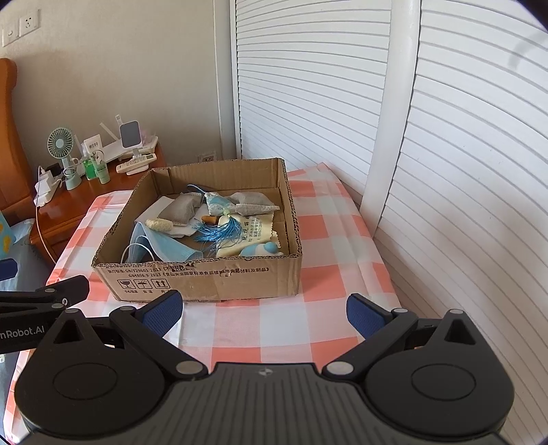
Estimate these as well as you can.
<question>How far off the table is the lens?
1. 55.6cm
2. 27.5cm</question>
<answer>2.</answer>
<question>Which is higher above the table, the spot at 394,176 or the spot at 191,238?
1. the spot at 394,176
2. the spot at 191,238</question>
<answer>1.</answer>
